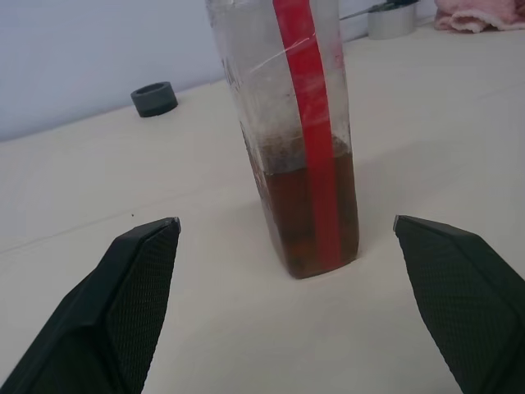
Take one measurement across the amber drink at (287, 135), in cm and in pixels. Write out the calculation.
Physical size ≈ 4.7 cm
Opposite edges: (244, 140), (349, 129)
Apparent size = √((349 − 244)² + (140 − 129)²) = 106 px
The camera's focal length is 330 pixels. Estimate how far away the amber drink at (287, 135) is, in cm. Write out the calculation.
Distance = focal length × physical size ÷ apparent size = 330 × 4.7 ÷ 106 = 14.6 cm
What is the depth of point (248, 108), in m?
0.131
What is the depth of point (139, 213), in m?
0.273
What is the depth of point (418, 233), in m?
0.090
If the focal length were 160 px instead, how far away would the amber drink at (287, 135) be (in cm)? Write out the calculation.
Distance = focal length × physical size ÷ apparent size = 160 × 4.7 ÷ 106 = 7.1 cm
